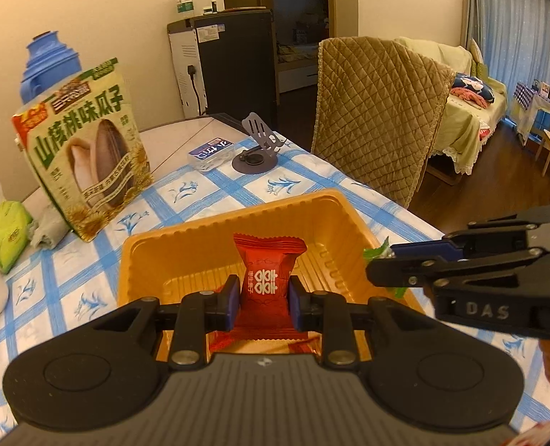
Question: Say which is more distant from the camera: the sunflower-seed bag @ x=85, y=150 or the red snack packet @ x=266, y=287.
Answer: the sunflower-seed bag

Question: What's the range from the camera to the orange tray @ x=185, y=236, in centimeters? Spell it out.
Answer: twenty-nine centimetres

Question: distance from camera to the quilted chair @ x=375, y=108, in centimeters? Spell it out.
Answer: seventy centimetres

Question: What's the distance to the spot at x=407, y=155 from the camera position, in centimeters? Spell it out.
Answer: seventy centimetres

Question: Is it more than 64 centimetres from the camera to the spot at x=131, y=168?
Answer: no

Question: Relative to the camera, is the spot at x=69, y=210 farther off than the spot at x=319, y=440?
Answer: yes

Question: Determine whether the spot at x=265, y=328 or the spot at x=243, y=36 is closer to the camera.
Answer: the spot at x=265, y=328

